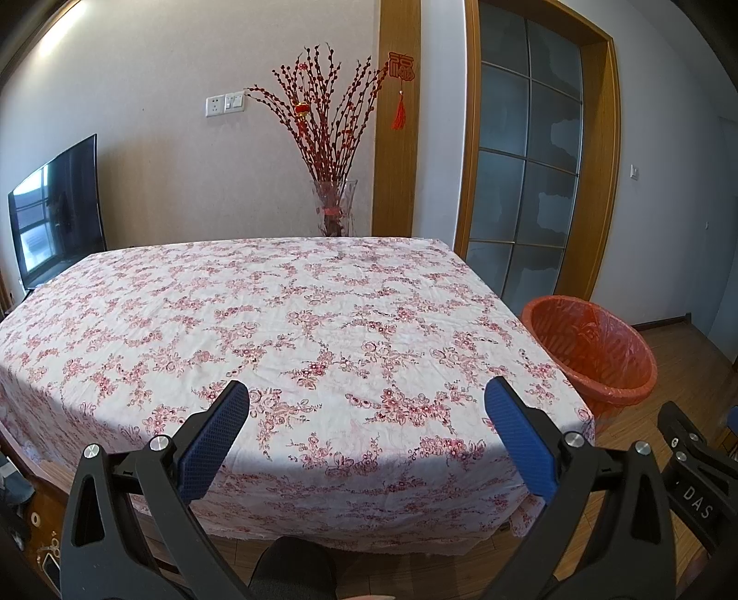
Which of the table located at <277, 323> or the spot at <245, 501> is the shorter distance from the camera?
spot at <245, 501>
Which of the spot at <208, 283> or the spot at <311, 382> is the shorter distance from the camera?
spot at <311, 382>
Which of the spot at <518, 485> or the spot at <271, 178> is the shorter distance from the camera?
spot at <518, 485>
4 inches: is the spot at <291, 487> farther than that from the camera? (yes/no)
yes
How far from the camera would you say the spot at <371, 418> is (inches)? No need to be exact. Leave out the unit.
9
